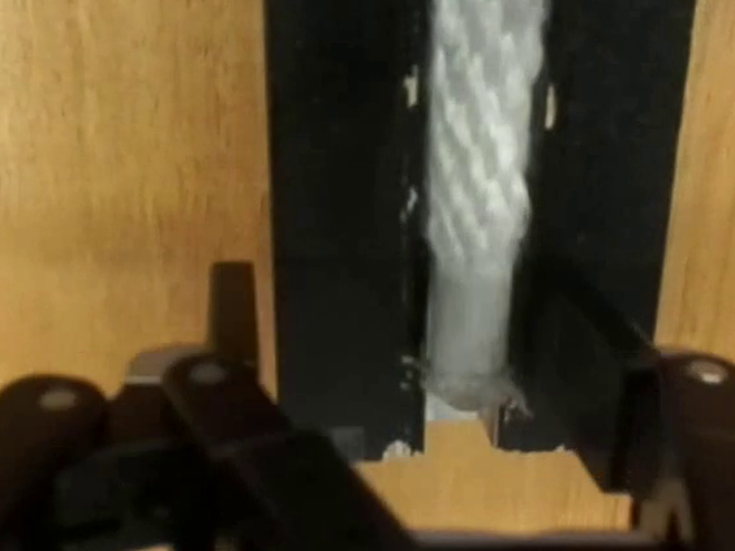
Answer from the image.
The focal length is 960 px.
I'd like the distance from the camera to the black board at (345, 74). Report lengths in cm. 15.5
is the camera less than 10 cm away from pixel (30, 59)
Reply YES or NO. NO
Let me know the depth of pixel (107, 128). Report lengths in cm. 21.3
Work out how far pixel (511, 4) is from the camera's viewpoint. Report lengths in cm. 15.0
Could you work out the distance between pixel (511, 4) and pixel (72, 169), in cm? 11.4
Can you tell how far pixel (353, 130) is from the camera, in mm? 159
